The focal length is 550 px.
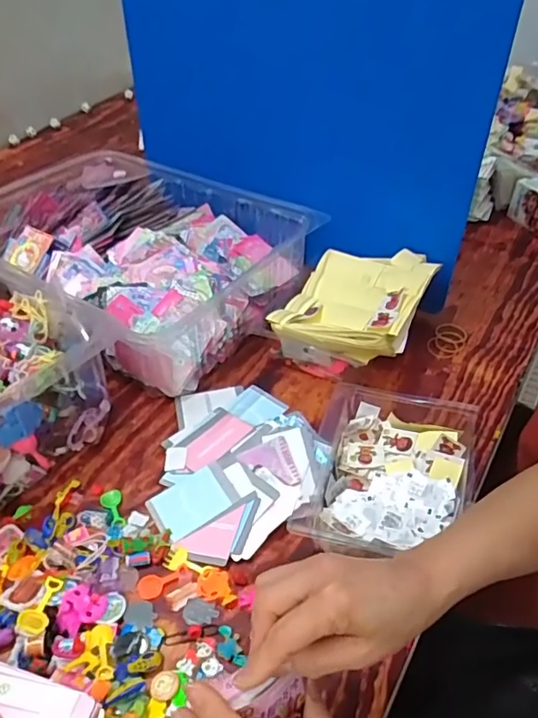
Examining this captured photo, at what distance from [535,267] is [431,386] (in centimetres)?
34.5

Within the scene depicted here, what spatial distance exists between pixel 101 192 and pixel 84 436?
0.427 meters

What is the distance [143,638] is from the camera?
0.457 metres

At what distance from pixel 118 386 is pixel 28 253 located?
23.9 cm

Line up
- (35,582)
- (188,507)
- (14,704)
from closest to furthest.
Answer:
(14,704) < (35,582) < (188,507)

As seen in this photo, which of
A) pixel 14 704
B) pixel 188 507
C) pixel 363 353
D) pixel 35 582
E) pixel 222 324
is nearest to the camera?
pixel 14 704

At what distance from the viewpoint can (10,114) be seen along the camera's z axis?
148.6 centimetres

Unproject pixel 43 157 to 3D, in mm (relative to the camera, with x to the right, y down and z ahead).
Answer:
(-494, -431, 1307)

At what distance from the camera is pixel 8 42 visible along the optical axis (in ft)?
4.285

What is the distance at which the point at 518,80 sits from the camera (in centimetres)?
140.0

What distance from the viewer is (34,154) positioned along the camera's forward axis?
1.304 meters

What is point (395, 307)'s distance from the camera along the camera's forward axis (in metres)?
0.680

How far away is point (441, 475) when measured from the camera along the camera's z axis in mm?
546

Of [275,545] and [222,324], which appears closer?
[275,545]

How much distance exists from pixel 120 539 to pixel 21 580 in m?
0.096

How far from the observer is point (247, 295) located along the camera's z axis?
2.393 ft

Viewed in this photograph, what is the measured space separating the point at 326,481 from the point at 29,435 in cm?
30.3

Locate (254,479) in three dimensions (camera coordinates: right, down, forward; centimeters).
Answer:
(-1.4, 13.0, 56.4)

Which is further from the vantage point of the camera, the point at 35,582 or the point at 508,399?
the point at 508,399

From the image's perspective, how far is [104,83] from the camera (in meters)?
1.463

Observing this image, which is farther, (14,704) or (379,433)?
(379,433)

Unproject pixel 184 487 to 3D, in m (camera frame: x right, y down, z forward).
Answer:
(-0.090, 0.142, 0.583)

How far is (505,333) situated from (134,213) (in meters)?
0.559
